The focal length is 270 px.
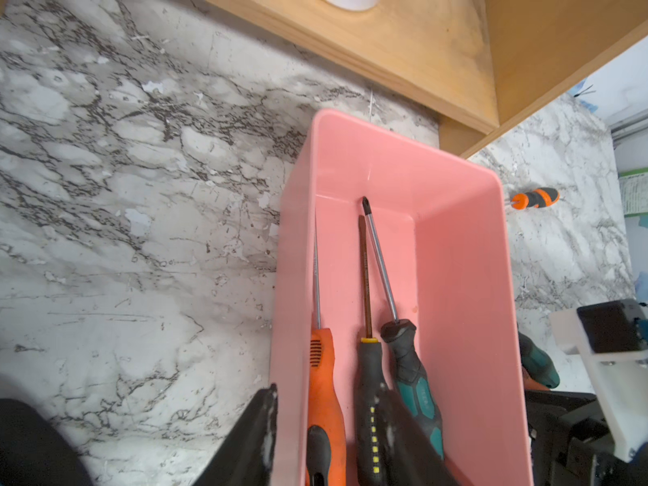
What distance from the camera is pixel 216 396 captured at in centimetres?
17.5

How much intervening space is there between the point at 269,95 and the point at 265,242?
0.383ft

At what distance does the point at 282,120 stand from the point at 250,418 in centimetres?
21.0

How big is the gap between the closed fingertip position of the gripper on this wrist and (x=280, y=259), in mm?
108

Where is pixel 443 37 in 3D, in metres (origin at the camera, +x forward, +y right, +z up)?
(0.221, 0.096, 0.155)

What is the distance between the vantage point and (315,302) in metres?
0.21

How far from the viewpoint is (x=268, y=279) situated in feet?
0.66

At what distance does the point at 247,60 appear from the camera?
22.5 cm

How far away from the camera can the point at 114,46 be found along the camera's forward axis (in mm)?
183

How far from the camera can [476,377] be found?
0.19 meters

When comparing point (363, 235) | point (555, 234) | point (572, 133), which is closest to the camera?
point (363, 235)

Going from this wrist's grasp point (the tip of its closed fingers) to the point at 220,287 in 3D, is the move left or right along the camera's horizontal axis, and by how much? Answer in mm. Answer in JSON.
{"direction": "left", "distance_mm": 71}

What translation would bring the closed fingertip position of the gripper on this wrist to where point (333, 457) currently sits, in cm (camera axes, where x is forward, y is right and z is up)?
(7.0, 0.5, -7.1)

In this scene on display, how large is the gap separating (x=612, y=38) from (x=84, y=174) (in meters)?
0.33

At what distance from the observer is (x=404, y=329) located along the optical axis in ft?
0.68

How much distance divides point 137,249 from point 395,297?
0.641 ft

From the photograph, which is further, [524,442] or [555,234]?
[555,234]

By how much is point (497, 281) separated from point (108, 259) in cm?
24.7

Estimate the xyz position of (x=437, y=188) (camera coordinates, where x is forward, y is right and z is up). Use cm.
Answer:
(21.3, 8.8, 4.0)

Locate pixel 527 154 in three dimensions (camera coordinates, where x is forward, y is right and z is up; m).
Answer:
(0.400, 0.298, 0.121)

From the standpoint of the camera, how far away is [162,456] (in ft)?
0.52

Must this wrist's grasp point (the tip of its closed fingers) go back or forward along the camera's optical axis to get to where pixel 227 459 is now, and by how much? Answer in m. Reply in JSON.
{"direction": "back", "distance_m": 0.031}

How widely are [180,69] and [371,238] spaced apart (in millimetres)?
190

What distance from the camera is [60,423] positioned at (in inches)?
5.57

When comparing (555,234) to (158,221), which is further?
(555,234)

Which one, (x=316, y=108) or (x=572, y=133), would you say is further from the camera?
(x=572, y=133)

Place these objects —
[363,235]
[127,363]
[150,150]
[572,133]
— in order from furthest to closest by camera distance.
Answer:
[572,133]
[363,235]
[150,150]
[127,363]
